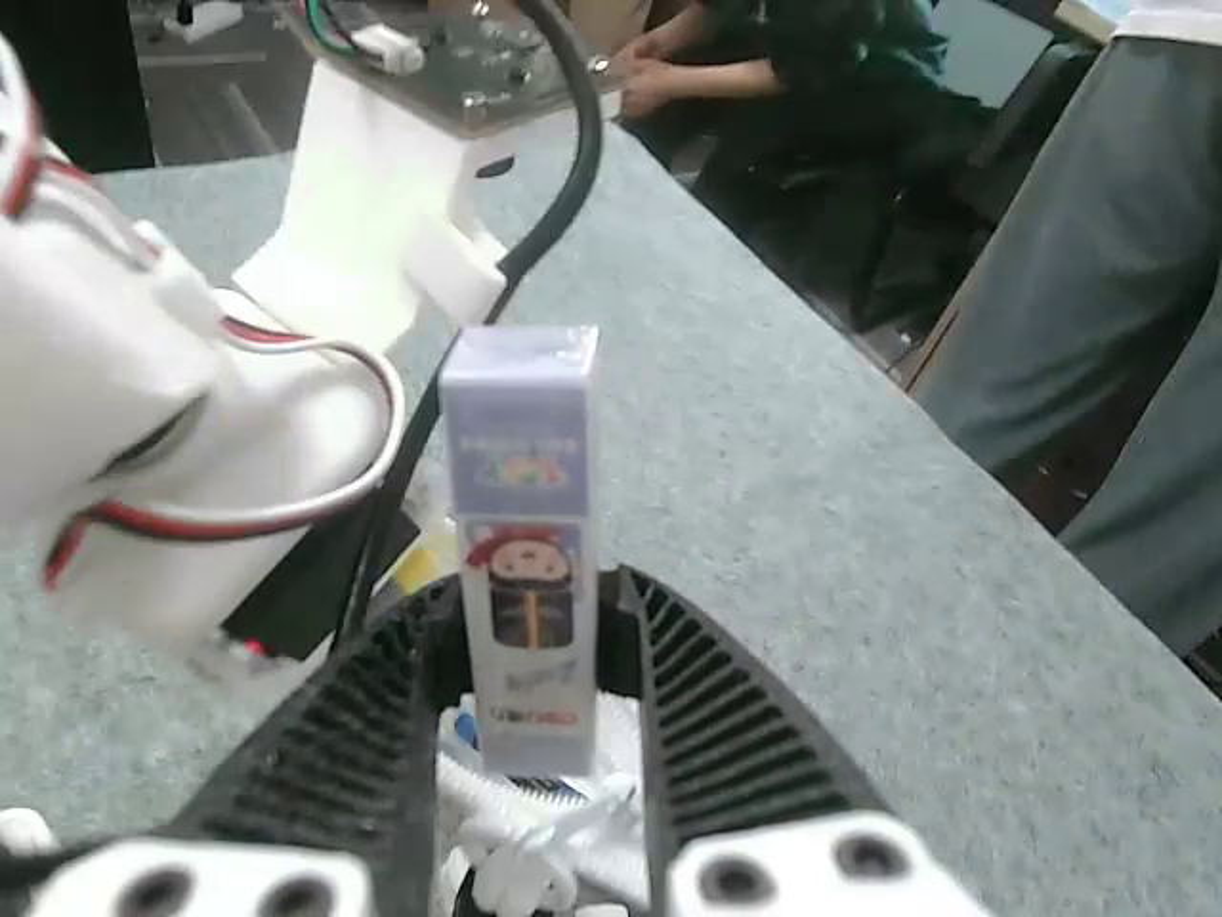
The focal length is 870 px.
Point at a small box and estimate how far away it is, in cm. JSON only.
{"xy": [520, 480], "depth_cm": 11.4}
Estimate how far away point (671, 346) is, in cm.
52.8
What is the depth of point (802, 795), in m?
0.09
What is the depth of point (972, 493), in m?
0.50
